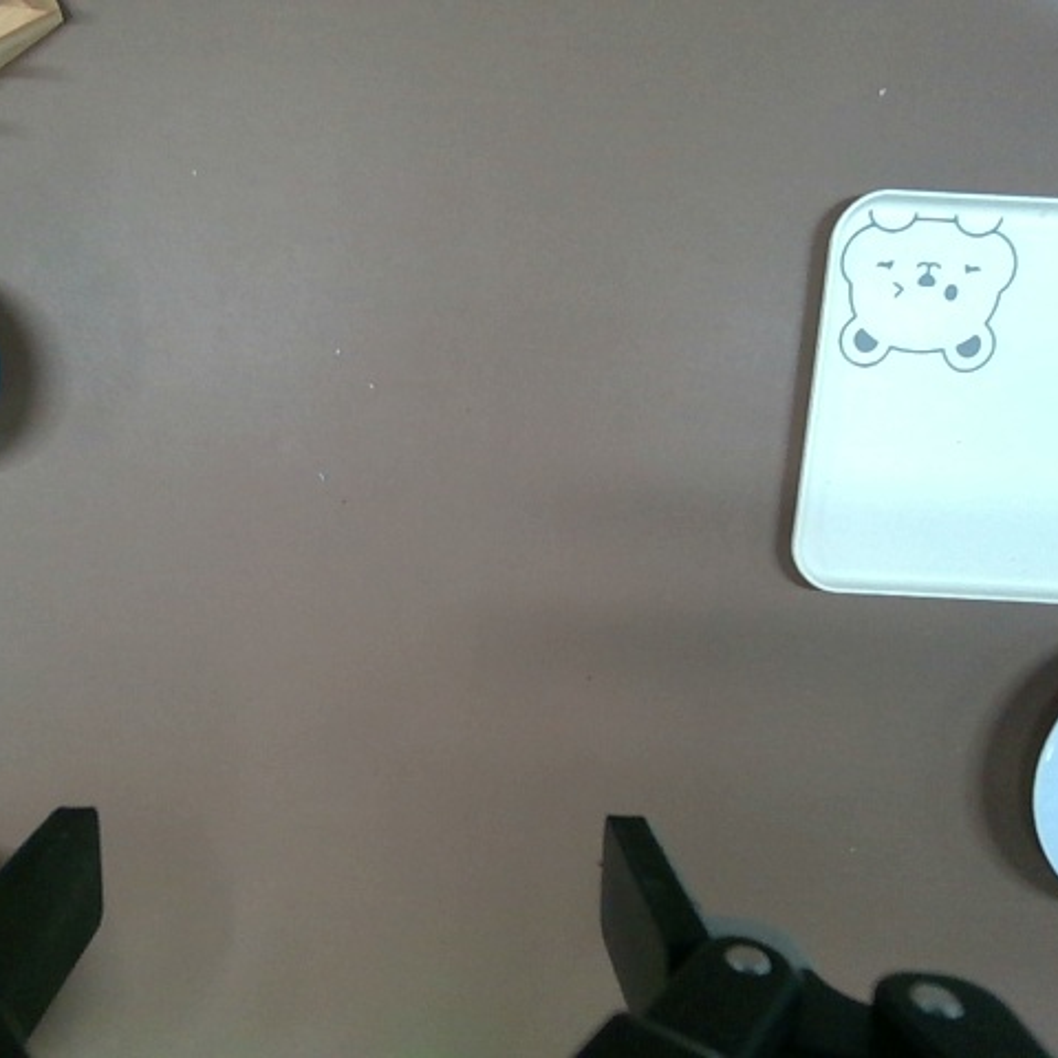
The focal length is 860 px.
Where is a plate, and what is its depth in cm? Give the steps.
Position in the image: (953, 483)
Endpoints: (948, 595), (967, 194)
Apparent size = √((967 - 948)² + (595 - 194)²) = 401 px
True size ≈ 26.9 cm
Depth = focal length × true size / apparent size = 860 × 26.9 / 401 = 57.7 cm
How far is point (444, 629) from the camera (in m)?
0.609
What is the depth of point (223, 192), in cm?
56.2
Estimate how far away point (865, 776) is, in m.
0.624
